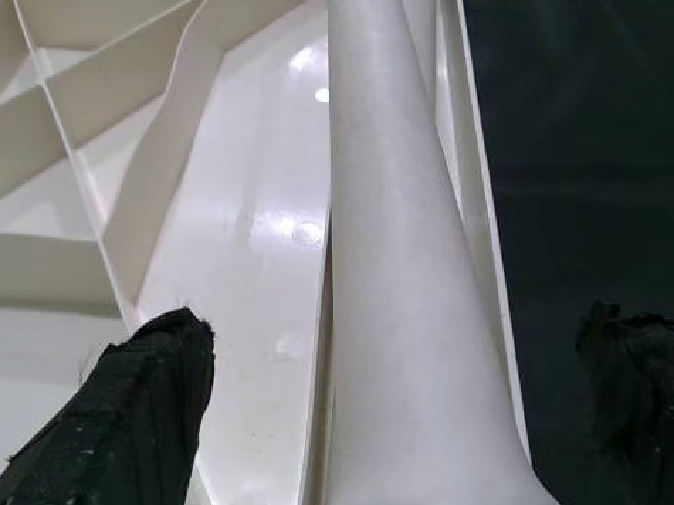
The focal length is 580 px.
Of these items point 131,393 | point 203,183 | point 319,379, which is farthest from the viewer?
point 203,183

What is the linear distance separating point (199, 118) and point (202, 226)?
60 millimetres

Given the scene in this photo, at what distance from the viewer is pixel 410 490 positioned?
0.082m

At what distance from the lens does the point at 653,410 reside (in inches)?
3.02

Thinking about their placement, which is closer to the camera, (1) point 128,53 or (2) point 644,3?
(1) point 128,53

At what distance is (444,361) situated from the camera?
101 mm

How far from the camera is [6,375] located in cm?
16.9

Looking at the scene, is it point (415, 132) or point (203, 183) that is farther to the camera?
point (203, 183)

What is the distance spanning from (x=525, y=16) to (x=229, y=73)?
17.5cm

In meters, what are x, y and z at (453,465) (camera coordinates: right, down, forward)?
(0.017, 0.032, 0.085)

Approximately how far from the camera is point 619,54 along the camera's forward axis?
300 mm

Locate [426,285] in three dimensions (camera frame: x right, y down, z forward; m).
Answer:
(0.017, 0.007, 0.112)

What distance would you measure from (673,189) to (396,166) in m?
0.163

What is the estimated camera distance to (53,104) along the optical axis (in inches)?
8.79

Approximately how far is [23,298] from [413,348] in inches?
5.47

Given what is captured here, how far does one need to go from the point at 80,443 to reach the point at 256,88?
7.92 inches

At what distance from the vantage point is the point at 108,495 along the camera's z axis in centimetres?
6.3

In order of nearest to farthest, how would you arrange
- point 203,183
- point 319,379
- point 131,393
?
point 131,393
point 319,379
point 203,183

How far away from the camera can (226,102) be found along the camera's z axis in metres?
0.240

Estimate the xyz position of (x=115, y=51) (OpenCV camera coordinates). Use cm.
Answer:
(-9.1, -8.3, 24.2)

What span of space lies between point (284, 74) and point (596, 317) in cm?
18.8

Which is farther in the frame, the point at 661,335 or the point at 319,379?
the point at 319,379

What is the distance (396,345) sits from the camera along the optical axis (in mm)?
102
